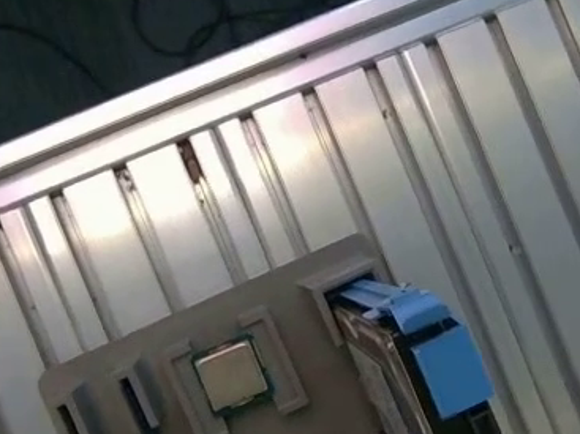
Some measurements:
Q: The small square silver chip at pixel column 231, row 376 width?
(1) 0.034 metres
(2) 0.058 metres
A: 1
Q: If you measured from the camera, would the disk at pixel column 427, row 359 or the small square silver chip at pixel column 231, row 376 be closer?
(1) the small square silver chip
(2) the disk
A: 2
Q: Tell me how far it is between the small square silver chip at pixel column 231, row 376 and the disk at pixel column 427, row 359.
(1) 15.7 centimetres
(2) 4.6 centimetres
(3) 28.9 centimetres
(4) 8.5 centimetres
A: 1
